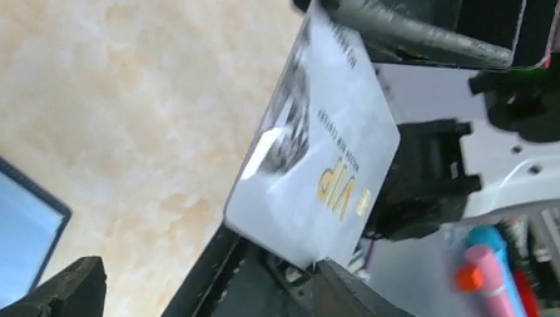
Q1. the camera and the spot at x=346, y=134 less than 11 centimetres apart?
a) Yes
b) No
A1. b

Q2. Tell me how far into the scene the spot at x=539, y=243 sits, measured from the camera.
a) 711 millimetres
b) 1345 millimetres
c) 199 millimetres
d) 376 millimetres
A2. b

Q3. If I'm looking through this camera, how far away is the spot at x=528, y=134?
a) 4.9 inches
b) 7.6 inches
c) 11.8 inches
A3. c

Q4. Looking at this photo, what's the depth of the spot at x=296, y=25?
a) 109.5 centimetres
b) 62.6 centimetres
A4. b

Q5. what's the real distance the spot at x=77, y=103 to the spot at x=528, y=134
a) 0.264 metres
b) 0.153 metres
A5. a

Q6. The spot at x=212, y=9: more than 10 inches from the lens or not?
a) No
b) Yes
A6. b

